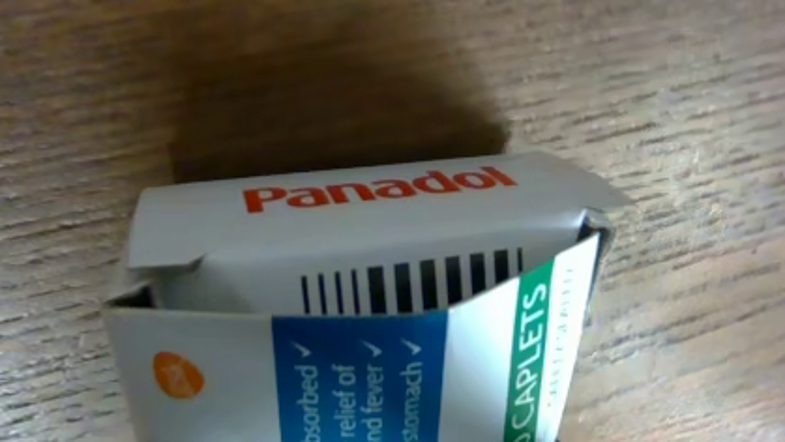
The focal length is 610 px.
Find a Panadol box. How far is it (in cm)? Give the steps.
Position in the image: (345, 311)
Endpoints: (117, 365), (572, 365)
Size in the image = 572 - 117 = 455 px
Physical size ≈ 4.4 cm
Distance = focal length × physical size / size in the image = 610 × 4.4 / 455 = 5.9 cm
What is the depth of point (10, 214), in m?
0.07
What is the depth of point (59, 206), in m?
0.07
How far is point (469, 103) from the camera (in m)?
0.08
